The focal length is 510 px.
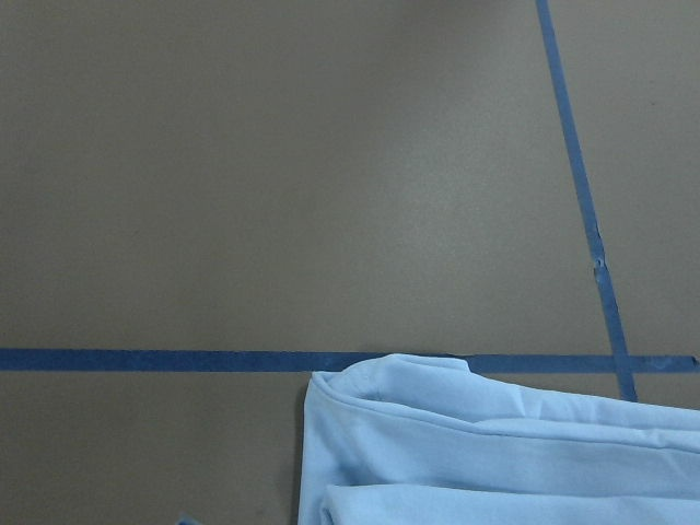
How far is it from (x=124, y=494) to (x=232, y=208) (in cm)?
14.3

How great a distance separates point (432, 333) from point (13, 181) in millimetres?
228

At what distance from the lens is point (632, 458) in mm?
263

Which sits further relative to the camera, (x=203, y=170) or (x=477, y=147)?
(x=477, y=147)

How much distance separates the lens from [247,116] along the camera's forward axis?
11.56 inches

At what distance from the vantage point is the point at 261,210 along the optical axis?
274mm

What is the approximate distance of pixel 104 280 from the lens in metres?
0.246

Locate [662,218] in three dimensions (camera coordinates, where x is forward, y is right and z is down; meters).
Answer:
(0.327, 0.201, -0.030)

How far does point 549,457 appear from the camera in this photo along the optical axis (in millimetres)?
253

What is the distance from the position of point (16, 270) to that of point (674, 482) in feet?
1.132

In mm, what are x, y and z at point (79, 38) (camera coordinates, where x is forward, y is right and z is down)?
(292, -157, -131)

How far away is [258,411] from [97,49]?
22.5 cm

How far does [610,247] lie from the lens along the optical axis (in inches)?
12.24

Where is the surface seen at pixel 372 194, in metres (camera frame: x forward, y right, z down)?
(0.290, 0.012, -0.041)

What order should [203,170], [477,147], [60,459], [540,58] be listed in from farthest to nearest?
[540,58] > [477,147] > [203,170] > [60,459]

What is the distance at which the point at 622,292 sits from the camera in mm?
301

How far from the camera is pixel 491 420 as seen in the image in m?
0.248

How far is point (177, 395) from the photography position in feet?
0.766

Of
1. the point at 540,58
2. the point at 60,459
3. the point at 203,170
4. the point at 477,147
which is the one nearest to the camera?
the point at 60,459

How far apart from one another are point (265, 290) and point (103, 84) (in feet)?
0.495

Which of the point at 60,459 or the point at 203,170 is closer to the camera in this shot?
the point at 60,459

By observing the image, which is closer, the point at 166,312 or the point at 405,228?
the point at 166,312
